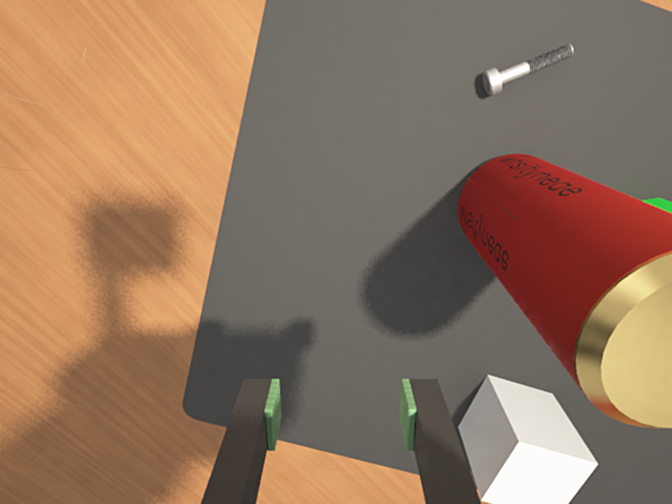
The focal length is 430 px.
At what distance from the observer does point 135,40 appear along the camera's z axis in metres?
0.202

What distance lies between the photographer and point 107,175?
0.226m

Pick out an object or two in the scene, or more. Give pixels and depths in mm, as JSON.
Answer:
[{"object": "can", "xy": [582, 277], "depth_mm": 110}, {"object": "block", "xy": [523, 446], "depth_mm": 219}, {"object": "bolt", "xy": [523, 68], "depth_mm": 194}]

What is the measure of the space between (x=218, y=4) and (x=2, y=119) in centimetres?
12.6

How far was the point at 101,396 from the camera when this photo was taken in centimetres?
28.2

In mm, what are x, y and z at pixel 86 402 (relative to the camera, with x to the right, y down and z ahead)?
(-166, 100, 284)

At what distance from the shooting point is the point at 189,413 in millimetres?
285

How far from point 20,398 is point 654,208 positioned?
0.359 metres

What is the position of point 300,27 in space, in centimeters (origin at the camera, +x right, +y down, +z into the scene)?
(-1.7, -10.4, 19.7)

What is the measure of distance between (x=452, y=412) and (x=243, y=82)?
0.765 feet

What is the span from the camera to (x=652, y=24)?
0.193 metres

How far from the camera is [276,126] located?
0.703ft

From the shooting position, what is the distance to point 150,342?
0.265 m

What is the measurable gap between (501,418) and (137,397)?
22.7cm

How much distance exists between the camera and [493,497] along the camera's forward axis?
0.763 ft

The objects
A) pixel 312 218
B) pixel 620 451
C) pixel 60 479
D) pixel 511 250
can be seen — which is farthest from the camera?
pixel 60 479

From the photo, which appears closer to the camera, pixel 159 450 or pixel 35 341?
pixel 35 341

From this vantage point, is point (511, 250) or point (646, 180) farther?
point (646, 180)
